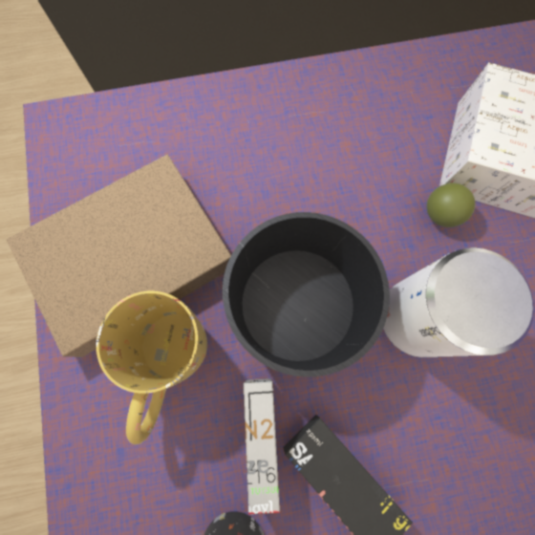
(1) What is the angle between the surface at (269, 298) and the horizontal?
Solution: ~0 degrees
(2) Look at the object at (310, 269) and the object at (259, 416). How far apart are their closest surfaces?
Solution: ~11 mm
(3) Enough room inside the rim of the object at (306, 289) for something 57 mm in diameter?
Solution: Yes
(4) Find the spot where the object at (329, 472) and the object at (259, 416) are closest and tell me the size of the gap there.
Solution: ~7 mm
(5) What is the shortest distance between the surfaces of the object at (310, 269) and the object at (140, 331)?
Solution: ~22 mm
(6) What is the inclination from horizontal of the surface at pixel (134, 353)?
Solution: ~84 degrees
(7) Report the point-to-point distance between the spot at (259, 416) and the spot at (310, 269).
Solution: ~143 mm
